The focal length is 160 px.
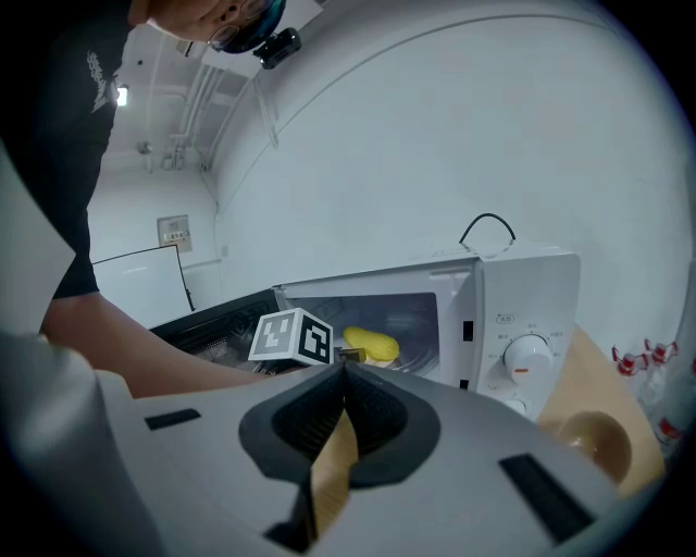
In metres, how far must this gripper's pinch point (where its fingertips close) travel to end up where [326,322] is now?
0.330

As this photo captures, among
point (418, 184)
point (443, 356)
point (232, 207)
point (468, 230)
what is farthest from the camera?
point (232, 207)

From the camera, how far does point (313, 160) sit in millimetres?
800

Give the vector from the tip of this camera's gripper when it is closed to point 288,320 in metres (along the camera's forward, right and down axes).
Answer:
(0.074, -0.062, -0.006)

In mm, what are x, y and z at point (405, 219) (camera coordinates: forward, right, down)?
(623, 230, -245)

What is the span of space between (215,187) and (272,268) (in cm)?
184.7

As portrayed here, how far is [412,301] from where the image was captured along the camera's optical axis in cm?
42.6

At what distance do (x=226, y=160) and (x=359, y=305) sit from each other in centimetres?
232.0

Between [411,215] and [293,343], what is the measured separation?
0.630 metres

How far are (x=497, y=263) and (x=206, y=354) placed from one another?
388 mm

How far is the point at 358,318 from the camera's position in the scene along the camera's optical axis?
0.507 metres

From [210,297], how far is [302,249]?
1876 mm

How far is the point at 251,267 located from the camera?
151.9cm

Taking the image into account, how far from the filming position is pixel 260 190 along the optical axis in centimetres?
116.2

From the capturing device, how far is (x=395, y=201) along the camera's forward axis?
2.055 feet

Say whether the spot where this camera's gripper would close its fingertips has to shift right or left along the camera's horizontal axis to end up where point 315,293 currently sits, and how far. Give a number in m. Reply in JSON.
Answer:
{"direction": "left", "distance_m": 0.044}

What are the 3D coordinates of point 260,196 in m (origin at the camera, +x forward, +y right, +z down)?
(1.173, -0.722, -0.686)

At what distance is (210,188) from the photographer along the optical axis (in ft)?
5.814

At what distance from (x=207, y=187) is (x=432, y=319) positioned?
2976 millimetres

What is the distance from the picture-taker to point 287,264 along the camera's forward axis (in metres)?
1.155

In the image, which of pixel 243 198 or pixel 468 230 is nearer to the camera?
pixel 468 230

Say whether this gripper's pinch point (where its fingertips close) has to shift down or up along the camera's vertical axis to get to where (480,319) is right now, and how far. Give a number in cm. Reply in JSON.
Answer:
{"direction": "up", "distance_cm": 2.0}

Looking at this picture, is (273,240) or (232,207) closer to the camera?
(273,240)

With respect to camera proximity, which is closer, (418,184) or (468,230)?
(468,230)

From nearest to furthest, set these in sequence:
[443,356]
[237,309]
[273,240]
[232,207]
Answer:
[443,356]
[237,309]
[273,240]
[232,207]

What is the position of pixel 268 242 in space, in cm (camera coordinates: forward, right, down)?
(123.7, -65.0, -30.6)

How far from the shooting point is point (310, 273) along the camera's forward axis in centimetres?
102.9
